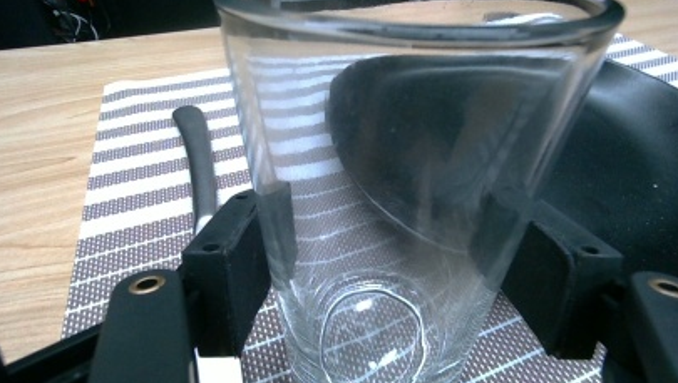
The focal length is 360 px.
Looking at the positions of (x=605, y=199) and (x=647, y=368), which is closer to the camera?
(x=647, y=368)

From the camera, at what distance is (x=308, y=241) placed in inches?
2.78

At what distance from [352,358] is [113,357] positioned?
0.050 m

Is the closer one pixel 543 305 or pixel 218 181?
pixel 543 305

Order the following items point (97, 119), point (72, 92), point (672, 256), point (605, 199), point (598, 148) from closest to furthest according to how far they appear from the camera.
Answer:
point (672, 256), point (605, 199), point (598, 148), point (97, 119), point (72, 92)

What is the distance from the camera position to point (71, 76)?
0.278 metres

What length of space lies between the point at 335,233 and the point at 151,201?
0.478 feet

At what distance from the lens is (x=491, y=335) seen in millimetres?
131

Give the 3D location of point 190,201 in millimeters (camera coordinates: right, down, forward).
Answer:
(-73, 5, 180)

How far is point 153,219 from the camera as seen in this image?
0.172 m

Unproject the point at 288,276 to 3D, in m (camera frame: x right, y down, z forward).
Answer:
(-0.011, 0.019, 0.079)

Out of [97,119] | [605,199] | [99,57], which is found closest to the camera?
[605,199]

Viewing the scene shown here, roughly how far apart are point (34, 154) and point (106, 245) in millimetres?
95

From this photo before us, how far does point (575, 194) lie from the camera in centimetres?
17.2

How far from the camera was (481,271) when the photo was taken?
0.074 metres

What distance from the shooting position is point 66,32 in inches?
50.82

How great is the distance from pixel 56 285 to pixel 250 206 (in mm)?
115

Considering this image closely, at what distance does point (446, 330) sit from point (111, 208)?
167 mm

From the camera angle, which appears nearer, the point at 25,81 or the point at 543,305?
the point at 543,305

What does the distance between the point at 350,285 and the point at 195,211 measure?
0.120 m

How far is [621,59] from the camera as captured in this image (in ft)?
0.984

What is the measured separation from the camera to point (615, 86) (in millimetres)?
227

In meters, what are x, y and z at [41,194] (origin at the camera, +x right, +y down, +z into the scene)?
(-0.150, 0.002, 0.185)
